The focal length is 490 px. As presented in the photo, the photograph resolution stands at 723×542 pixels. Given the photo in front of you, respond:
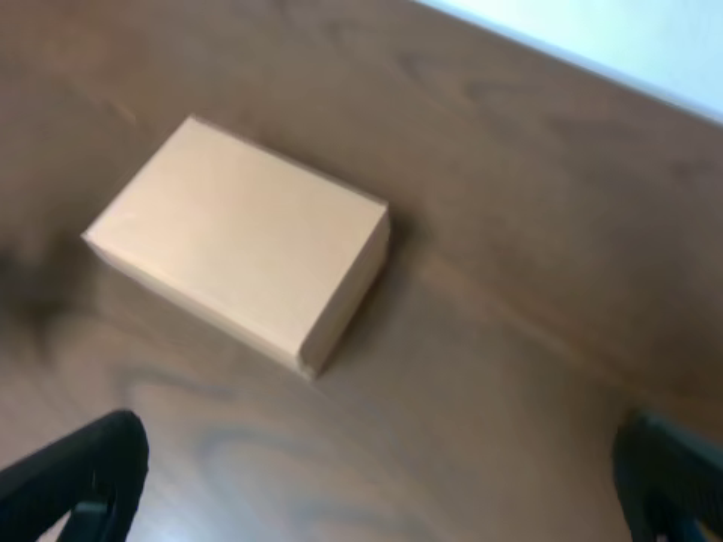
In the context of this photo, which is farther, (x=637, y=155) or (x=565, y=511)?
(x=637, y=155)

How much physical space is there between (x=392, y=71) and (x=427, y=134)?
0.338 feet

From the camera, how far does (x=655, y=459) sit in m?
0.076

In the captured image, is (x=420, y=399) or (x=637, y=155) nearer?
(x=420, y=399)

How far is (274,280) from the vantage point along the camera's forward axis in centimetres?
35.6

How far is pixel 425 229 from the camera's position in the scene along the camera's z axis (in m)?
0.489

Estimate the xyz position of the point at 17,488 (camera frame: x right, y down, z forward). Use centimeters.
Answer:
(-4.8, 3.0, 6.8)

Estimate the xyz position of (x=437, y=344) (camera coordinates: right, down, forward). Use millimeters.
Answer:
(69, 66, 439)

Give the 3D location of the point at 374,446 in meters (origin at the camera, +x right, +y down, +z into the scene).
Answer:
(0.011, 0.145, 0.405)

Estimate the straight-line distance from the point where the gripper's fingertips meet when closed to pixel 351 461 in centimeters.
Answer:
32.9

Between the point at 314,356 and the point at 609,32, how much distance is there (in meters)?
0.481

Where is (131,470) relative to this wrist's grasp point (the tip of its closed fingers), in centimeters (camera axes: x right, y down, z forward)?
(-4.6, 0.4, 0.0)

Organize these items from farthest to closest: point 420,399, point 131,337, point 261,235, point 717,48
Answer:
1. point 717,48
2. point 131,337
3. point 420,399
4. point 261,235

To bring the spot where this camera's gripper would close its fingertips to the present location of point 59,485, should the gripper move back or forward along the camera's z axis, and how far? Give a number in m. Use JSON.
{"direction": "back", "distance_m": 0.020}

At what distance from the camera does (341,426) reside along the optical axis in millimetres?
412

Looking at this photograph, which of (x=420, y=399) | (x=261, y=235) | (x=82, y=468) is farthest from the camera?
(x=420, y=399)

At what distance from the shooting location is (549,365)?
0.428m

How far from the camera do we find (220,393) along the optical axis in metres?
0.428

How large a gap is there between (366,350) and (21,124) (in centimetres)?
47.8

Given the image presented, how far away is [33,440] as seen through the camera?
41.6 cm

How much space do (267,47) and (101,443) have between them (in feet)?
1.988

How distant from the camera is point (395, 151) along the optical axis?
0.531m

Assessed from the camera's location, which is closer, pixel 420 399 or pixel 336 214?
pixel 336 214

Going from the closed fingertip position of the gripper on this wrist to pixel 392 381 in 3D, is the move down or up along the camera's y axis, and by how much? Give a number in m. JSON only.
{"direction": "down", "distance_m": 0.062}

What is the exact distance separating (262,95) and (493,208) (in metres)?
0.296

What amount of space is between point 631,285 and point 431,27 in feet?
1.295

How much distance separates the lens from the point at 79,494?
8.0 centimetres
